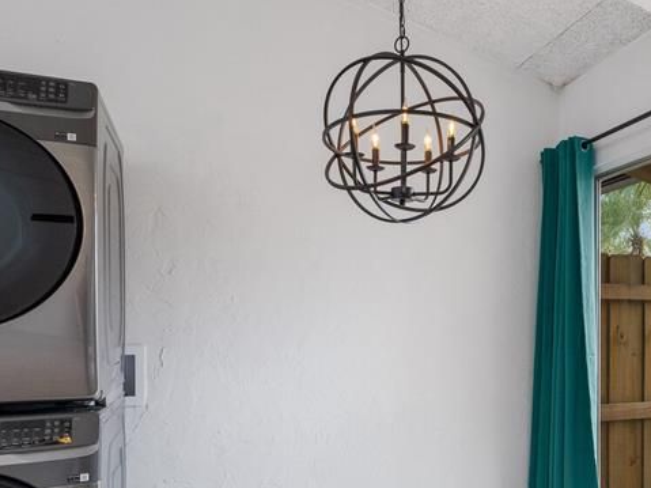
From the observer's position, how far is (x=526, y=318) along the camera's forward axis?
10.7 feet

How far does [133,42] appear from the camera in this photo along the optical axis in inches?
117

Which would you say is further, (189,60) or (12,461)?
(189,60)

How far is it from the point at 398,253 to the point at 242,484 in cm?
128

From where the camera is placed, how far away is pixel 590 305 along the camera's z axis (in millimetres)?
2877

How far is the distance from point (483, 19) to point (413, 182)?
82cm

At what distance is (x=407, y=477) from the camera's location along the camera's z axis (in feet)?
10.0

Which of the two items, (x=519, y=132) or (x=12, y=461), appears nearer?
(x=12, y=461)

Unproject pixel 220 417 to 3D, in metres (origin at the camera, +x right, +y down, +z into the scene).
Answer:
(-0.44, 0.77, 2.90)

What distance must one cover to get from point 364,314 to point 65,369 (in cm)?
145

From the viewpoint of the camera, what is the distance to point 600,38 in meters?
2.87

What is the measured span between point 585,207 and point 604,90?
0.57 metres

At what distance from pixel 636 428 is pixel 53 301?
8.15 ft

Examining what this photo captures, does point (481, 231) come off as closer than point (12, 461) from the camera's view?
No

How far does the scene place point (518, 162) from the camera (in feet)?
10.8

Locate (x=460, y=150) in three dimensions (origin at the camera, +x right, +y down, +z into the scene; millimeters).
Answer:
(396, -267, 1850)

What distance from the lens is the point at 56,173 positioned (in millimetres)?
2027

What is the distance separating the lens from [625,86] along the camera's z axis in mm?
2801

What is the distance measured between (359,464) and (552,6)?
225 cm

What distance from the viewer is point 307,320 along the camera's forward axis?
301 cm

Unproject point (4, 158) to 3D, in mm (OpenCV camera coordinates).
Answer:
(-852, -221, 2000)
